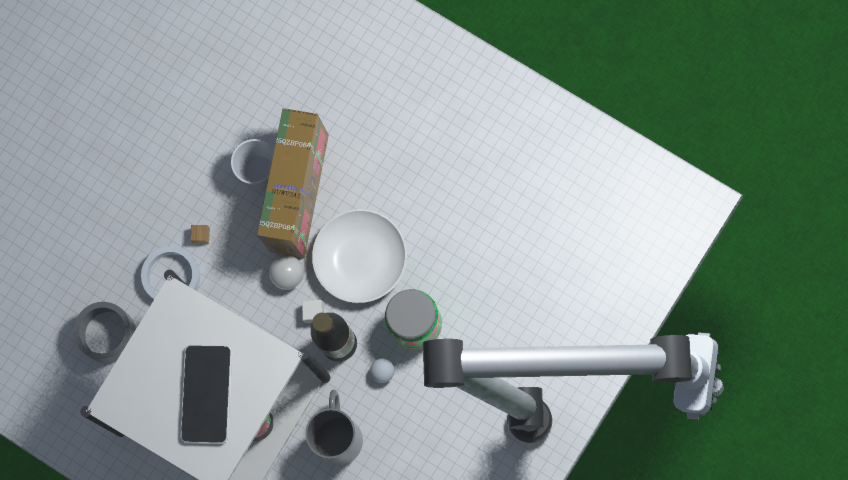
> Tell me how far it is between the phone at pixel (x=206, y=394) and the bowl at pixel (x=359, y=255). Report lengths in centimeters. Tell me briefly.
Just about 44 cm.
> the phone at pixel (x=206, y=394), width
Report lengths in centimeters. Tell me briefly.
Best guess: 7 cm.
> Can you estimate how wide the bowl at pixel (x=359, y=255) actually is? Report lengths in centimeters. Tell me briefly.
Looks like 15 cm.
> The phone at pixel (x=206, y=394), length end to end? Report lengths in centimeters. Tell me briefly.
close to 15 cm
